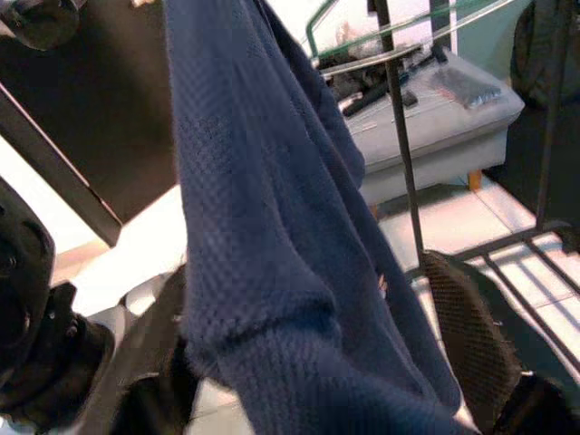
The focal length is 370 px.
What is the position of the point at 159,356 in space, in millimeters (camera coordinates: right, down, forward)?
(-23, 25, 64)

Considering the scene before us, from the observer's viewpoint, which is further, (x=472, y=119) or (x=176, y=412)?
(x=472, y=119)

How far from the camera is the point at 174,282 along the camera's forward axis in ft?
0.265

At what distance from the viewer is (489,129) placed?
88.1cm

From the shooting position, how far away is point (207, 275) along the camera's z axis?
0.063 m

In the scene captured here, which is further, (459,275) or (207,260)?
(459,275)

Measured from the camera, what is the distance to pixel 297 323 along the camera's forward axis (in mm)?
61

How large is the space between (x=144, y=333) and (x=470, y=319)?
2.80 inches

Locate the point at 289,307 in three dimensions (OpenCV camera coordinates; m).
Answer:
(0.000, 0.016, 0.061)

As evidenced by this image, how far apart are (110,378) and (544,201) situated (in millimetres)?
989

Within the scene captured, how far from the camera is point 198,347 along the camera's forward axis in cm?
6.4

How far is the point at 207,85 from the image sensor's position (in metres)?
0.072

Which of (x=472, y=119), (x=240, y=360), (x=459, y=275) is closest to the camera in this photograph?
(x=240, y=360)

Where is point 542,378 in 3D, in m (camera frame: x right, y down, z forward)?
(0.043, 0.028, 0.063)

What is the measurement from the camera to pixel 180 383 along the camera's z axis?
0.066m

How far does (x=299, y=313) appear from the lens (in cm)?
6.2

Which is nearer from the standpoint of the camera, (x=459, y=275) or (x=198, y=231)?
(x=198, y=231)

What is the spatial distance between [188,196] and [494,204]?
3.683ft

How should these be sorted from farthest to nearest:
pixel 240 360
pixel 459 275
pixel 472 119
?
pixel 472 119 → pixel 459 275 → pixel 240 360

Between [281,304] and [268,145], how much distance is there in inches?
1.64

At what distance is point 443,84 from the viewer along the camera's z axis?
96.6 cm

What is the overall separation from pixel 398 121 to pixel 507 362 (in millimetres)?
606

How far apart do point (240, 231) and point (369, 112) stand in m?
0.935
